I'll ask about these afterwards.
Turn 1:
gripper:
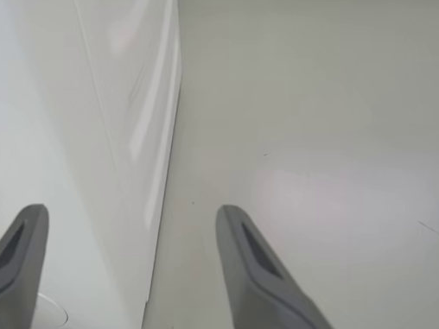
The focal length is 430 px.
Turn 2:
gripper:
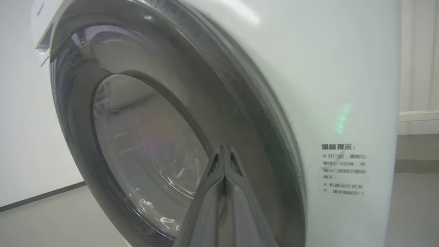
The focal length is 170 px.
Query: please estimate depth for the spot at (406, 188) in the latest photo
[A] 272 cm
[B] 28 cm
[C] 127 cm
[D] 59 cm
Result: [D] 59 cm
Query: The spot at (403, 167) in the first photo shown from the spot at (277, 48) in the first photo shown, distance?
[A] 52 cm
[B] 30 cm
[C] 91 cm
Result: [B] 30 cm
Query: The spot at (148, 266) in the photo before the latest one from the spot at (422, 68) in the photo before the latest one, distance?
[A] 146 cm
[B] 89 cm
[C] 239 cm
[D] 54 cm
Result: [D] 54 cm
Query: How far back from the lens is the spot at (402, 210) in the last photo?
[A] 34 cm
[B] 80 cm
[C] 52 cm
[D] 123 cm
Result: [C] 52 cm
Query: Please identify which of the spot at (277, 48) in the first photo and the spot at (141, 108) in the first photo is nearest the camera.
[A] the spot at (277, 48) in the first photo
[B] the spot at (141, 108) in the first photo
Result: [B] the spot at (141, 108) in the first photo
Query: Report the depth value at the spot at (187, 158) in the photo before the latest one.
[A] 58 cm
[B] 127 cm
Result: [A] 58 cm
